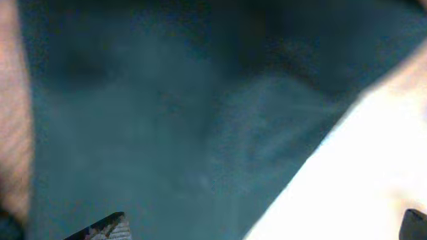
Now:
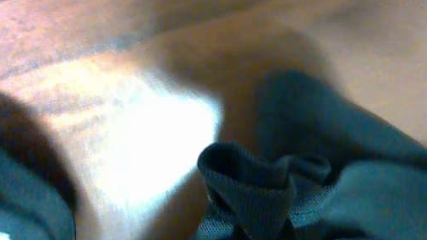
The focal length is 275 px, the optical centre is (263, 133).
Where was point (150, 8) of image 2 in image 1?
out of view
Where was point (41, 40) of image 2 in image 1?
out of view
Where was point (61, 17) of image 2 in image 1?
out of view
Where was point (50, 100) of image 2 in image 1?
out of view
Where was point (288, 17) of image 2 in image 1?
out of view
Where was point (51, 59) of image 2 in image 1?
out of view
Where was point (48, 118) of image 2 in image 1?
out of view
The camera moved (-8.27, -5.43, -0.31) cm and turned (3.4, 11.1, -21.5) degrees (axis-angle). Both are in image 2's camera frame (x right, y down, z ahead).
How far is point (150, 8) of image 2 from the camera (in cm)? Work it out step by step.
Same point in image 1: out of view, so can't triangulate
Estimated depth ~ 11.0 cm
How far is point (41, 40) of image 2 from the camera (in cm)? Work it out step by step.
Same point in image 1: out of view, so can't triangulate
Estimated depth ~ 11.0 cm
